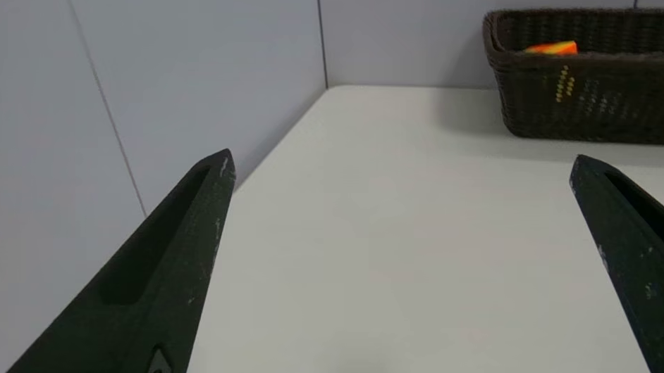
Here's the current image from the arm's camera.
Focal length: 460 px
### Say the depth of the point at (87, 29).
I'd say 0.277 m.

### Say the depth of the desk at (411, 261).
I'd say 0.327 m.

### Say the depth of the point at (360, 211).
I'd say 0.389 m.

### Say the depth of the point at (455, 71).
I'd say 0.626 m.

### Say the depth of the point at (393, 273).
I'd say 0.317 m.

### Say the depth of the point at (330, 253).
I'd say 0.345 m.

